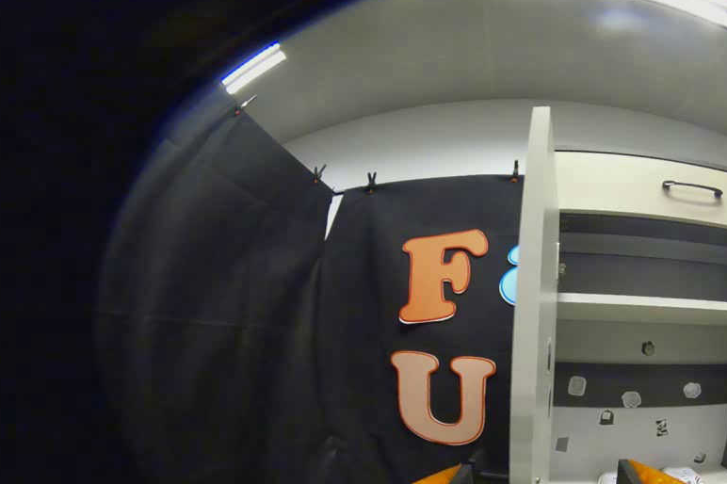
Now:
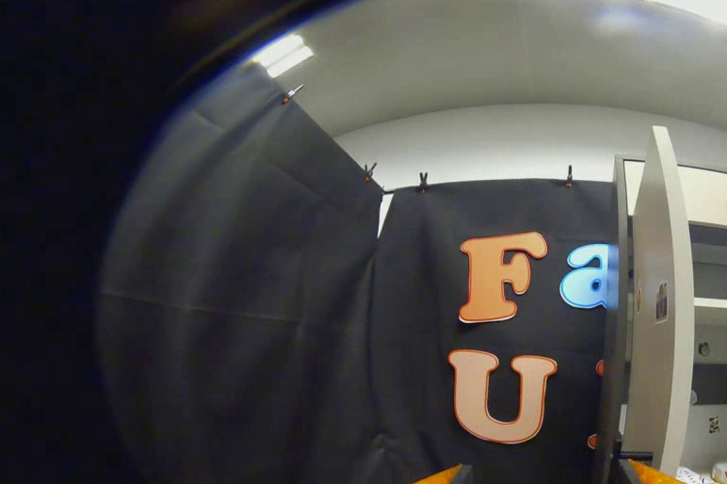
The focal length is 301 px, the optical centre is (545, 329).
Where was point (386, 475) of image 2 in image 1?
[339, 478]
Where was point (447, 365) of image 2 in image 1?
[390, 367]
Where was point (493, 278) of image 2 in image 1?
[433, 277]
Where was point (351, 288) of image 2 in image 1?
[298, 291]
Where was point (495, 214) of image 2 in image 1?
[439, 212]
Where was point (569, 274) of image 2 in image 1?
[508, 272]
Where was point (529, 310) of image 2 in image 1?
[468, 309]
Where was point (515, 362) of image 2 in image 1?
[454, 362]
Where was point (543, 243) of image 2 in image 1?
[484, 240]
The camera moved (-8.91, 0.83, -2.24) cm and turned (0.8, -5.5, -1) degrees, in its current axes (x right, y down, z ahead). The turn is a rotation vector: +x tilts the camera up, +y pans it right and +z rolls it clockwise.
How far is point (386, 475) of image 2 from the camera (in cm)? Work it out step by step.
Same point in image 1: (339, 478)
Lens distortion: too large to triangulate
Estimated depth ≈ 72.6 cm
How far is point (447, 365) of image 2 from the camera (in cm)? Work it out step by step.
Same point in image 1: (390, 367)
Lens distortion: too large to triangulate
Estimated depth ≈ 84.3 cm
